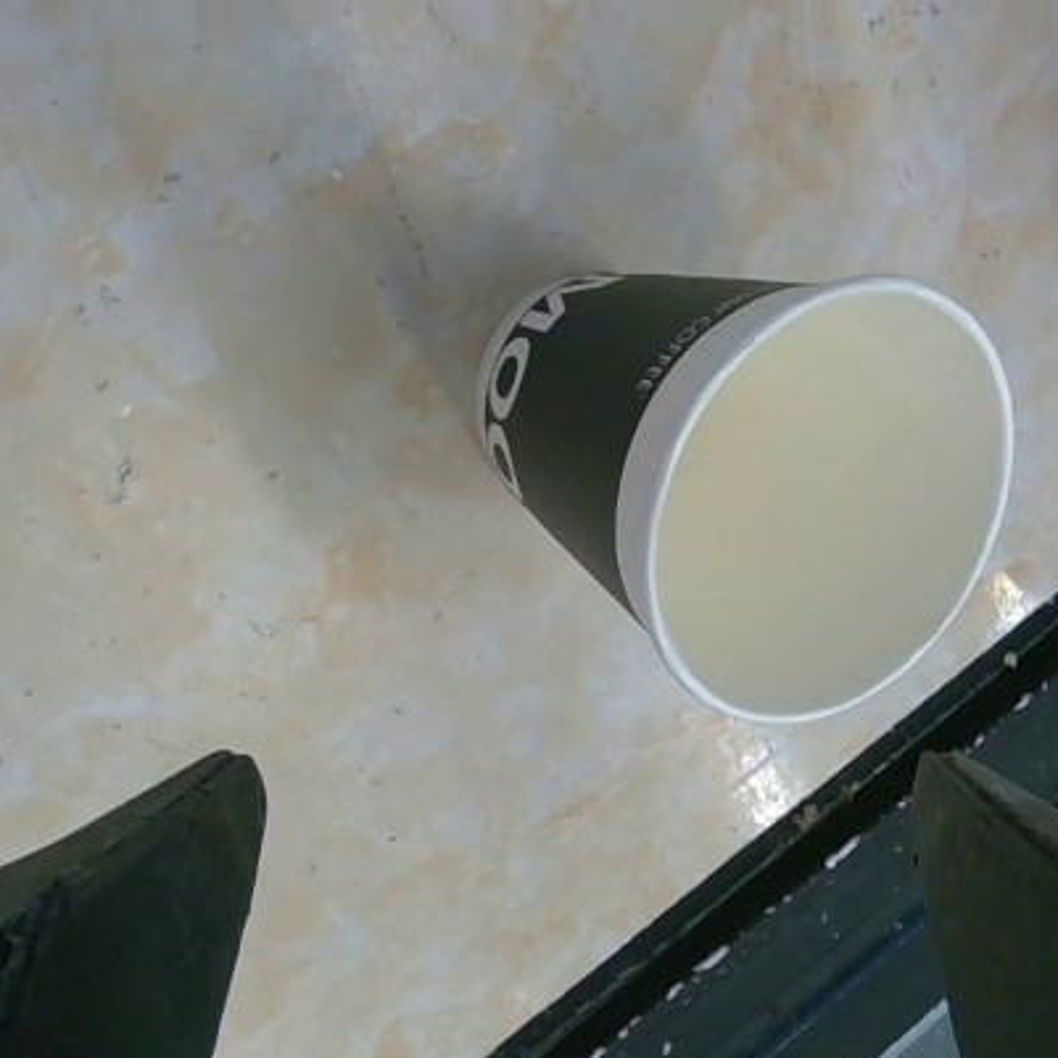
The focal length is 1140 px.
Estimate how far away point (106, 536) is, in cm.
26.3
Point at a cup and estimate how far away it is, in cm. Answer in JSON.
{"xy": [747, 434], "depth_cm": 20.0}
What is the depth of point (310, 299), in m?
0.26
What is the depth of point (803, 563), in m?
0.22
